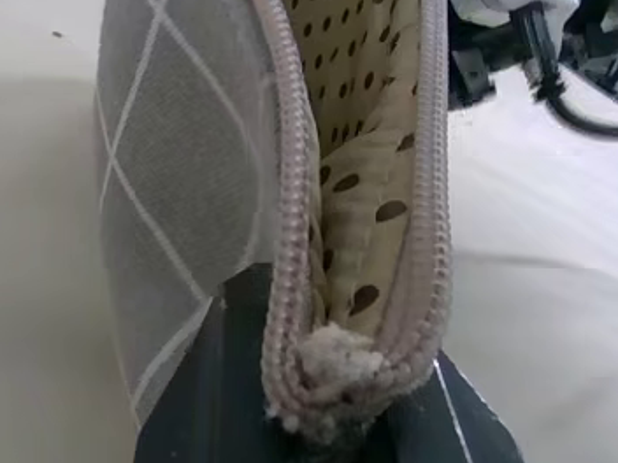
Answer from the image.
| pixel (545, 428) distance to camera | 287 mm |
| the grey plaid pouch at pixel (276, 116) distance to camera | 88 mm |
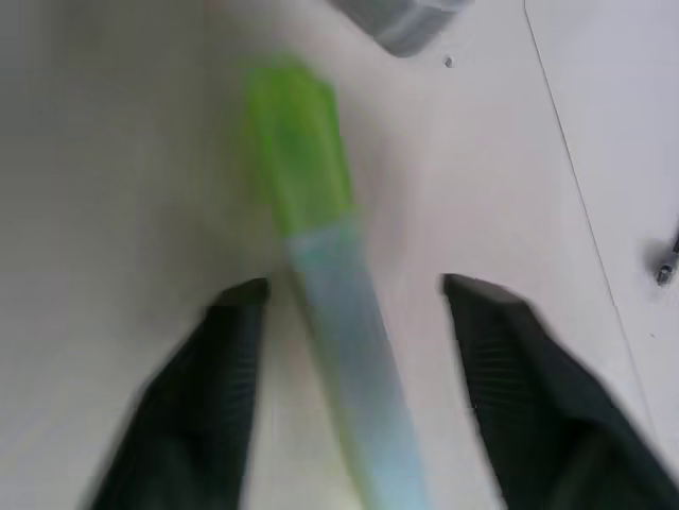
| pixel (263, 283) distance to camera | 78 mm |
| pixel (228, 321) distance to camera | 73 mm |
